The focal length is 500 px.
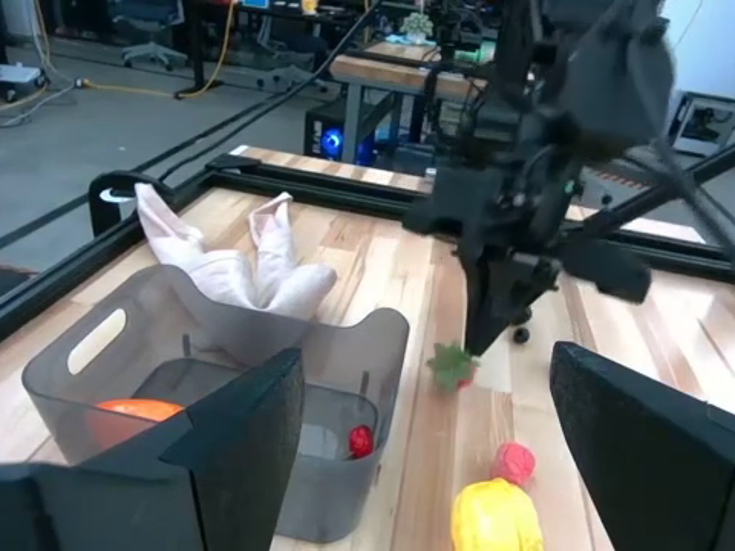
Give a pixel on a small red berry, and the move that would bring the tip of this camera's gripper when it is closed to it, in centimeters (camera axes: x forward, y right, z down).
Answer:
[362,441], offset (21.3, -1.6, 8.8)

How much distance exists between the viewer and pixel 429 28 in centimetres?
244.3

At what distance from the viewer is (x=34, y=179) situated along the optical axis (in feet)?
8.345

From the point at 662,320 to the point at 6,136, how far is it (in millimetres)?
3573

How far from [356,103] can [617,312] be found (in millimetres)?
1581

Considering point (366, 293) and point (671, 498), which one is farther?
point (366, 293)

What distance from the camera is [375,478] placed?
1.059 feet

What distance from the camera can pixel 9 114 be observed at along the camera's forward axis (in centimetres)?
323.0

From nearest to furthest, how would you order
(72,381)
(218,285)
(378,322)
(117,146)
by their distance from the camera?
(72,381) → (378,322) → (218,285) → (117,146)

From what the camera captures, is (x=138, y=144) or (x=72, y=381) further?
(x=138, y=144)

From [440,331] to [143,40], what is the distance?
546.3cm

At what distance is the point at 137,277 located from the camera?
0.349m

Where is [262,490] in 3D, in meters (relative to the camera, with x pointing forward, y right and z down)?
(0.080, -0.017, 0.035)

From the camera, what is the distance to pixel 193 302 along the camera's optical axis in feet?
1.241

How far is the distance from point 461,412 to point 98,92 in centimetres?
449.4

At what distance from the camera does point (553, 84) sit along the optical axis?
0.944ft

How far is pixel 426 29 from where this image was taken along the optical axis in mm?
2443

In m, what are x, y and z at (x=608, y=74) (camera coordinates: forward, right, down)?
(0.268, 0.133, -0.111)
